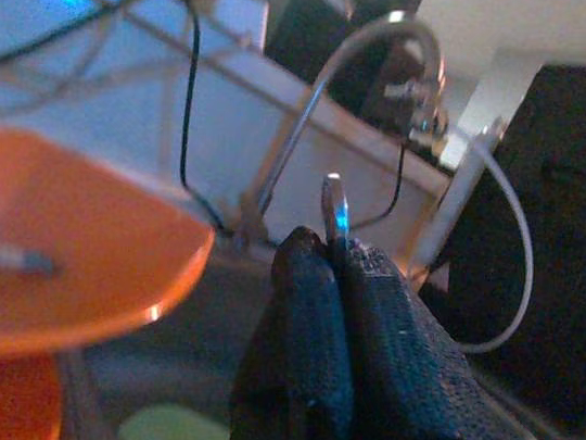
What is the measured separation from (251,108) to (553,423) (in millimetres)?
545

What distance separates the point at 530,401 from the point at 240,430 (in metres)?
0.613

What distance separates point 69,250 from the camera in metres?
0.244

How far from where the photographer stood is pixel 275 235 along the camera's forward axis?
67.6cm

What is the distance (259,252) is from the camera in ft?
2.041

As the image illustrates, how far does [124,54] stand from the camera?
484 mm

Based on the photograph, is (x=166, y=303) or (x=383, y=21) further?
(x=383, y=21)

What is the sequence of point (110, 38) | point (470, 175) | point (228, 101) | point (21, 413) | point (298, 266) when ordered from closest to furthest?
point (298, 266)
point (21, 413)
point (110, 38)
point (228, 101)
point (470, 175)

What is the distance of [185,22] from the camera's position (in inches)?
18.97

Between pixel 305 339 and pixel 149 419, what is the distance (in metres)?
0.455

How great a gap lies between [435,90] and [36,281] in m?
0.362

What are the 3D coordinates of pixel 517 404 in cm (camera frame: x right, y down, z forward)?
(28.1, 23.1, 54.0)

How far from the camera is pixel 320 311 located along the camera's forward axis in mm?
67

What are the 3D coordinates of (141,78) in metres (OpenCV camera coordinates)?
(-0.173, -0.161, 0.504)

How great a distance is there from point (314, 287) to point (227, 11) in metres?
0.480

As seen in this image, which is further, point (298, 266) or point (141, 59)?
point (141, 59)

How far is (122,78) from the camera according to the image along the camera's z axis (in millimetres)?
494

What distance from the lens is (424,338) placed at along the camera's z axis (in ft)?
0.210

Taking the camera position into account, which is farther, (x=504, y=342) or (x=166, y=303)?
(x=504, y=342)

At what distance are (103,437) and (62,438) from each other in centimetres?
1.8

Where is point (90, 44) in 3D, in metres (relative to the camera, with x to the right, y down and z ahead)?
(-0.212, -0.185, 0.461)

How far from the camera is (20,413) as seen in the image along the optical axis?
0.173 metres

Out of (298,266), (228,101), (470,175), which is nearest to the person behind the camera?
(298,266)
